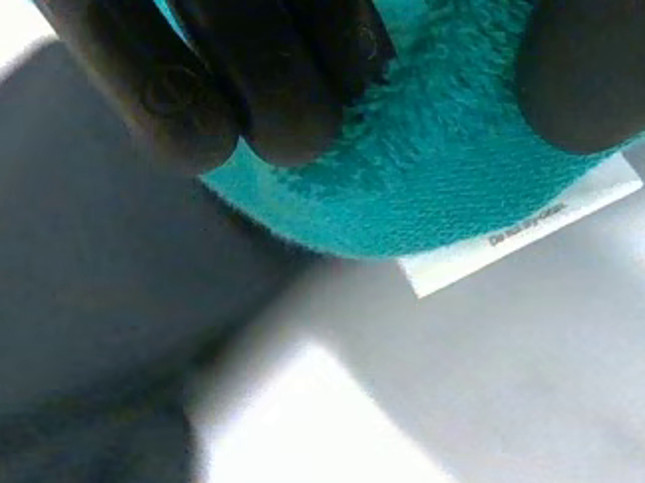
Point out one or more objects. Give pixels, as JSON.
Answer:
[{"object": "green towel", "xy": [434, 148]}, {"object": "small white label", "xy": [518, 227]}]

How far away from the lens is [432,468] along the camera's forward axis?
0.189m

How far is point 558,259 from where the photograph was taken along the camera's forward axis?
0.190 meters

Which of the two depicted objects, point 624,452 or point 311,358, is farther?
point 311,358

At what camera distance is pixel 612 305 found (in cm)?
17.7

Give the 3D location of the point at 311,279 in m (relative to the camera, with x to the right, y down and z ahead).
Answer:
(-0.003, 0.011, 0.239)

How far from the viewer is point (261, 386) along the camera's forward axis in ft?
0.761

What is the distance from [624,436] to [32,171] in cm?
19.6

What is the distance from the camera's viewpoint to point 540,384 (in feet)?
0.592

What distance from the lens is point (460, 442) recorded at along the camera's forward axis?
18.7 cm

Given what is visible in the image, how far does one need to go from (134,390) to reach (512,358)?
9.8 cm

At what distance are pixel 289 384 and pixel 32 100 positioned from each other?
0.148 m

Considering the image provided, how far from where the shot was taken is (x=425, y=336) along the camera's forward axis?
205 mm

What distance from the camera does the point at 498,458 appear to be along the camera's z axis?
180mm

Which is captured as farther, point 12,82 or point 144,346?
point 12,82

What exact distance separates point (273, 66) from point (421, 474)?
0.370 feet

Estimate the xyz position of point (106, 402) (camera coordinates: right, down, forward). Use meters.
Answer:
(-0.055, 0.041, 0.207)

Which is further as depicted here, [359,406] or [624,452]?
[359,406]
